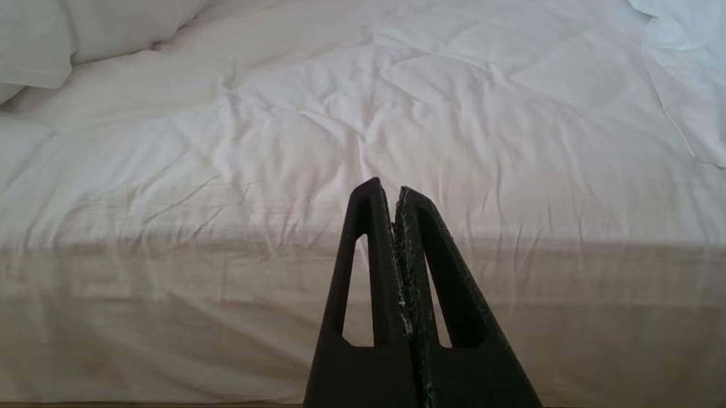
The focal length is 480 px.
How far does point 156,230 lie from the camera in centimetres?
42.2

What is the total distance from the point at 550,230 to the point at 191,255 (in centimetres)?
31.4

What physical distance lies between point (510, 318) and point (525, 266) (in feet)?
0.181

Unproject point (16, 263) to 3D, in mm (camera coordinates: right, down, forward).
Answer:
(-319, 55, 432)

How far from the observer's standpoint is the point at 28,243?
42.7cm

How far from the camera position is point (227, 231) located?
0.418m

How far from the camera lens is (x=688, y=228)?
0.403 m

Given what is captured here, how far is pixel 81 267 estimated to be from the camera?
0.433 m

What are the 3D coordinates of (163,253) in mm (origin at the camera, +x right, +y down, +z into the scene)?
(-180, 45, 425)

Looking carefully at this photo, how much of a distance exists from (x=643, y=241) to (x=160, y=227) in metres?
0.417

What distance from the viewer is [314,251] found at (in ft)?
1.354

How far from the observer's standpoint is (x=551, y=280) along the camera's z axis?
41.2 centimetres

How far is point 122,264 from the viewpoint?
1.414 ft

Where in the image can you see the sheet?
[402,104]

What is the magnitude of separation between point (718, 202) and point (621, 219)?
0.293 feet
